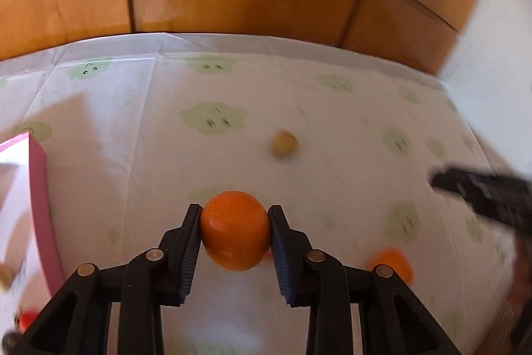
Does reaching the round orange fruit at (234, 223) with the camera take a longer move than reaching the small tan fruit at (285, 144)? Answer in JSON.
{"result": "no"}
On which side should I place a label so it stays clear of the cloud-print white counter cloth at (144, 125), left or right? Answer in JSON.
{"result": "right"}
